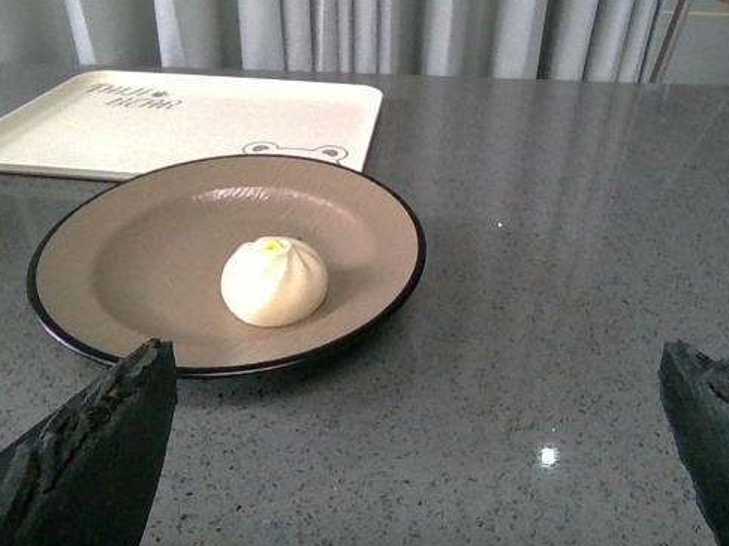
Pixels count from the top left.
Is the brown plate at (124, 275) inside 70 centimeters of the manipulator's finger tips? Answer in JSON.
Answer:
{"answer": true}
